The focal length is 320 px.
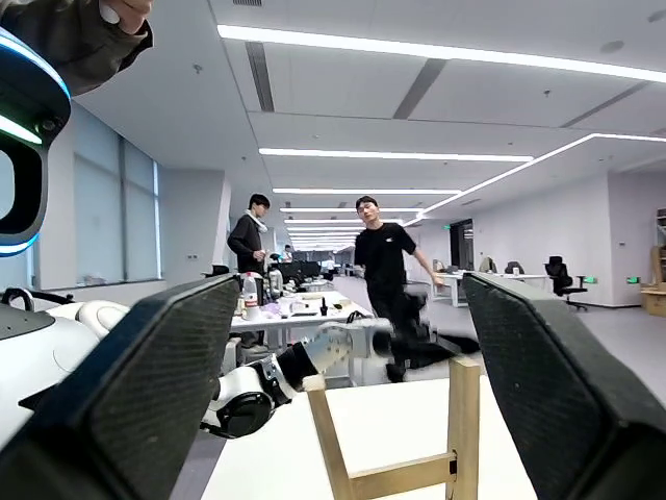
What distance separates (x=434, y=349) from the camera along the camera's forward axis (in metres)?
0.39

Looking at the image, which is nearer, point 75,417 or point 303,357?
point 75,417

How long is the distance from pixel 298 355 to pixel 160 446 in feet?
1.32

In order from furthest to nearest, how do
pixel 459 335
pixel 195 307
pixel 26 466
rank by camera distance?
pixel 459 335 → pixel 195 307 → pixel 26 466

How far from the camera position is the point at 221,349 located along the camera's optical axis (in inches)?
3.60

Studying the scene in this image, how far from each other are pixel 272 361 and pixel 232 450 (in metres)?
0.31

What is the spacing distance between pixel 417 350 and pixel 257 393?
0.21 m

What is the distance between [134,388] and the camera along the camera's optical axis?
2.42 inches

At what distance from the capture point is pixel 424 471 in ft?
1.18

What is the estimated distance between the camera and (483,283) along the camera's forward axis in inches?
3.07

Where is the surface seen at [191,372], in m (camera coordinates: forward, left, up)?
(0.077, 0.037, -0.026)

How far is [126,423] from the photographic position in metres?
0.06

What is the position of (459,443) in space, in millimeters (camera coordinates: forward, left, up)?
(367, -133, -206)

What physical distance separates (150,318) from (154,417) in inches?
0.85

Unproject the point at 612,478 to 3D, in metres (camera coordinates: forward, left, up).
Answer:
(0.072, -0.062, -0.050)

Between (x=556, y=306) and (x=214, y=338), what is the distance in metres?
0.09

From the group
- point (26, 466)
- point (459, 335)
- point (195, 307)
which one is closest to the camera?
point (26, 466)

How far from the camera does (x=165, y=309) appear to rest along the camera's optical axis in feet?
0.22

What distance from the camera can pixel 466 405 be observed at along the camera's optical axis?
36.1 centimetres

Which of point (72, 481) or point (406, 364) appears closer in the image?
point (72, 481)

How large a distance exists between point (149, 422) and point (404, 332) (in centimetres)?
37.2

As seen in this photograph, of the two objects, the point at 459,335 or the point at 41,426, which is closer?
the point at 41,426

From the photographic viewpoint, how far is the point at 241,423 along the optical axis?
400 millimetres
